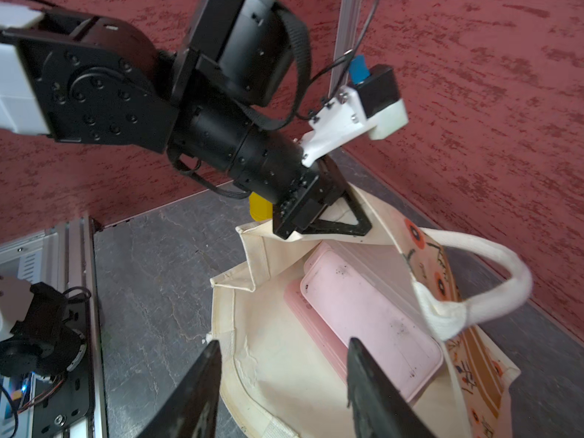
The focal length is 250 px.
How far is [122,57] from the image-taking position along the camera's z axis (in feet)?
0.42

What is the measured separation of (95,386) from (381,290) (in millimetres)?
449

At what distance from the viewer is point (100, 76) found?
0.421 ft

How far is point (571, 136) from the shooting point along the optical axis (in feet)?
1.27

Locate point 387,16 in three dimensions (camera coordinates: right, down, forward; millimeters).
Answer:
(209, -420, 555)

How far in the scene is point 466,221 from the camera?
57.4cm

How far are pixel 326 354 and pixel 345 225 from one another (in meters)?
0.22

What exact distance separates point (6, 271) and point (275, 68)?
0.67 metres

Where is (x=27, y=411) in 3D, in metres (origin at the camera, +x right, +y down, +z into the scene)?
(-0.379, 0.257, 0.341)

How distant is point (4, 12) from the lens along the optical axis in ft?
0.41

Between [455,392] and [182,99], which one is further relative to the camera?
[455,392]

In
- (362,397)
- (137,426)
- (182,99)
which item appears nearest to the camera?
(362,397)

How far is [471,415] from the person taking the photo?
189mm

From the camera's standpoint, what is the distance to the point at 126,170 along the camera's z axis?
56.6cm

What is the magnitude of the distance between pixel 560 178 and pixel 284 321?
1.606 feet

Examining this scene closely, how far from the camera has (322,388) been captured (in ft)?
1.18

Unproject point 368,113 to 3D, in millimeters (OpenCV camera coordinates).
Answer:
(59, -77, 198)

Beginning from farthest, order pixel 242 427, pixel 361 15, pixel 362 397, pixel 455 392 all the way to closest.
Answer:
1. pixel 361 15
2. pixel 242 427
3. pixel 455 392
4. pixel 362 397

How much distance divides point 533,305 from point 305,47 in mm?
628

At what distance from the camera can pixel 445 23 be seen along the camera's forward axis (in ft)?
1.53

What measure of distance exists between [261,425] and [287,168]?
10.80 inches

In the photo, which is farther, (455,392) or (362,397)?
(455,392)
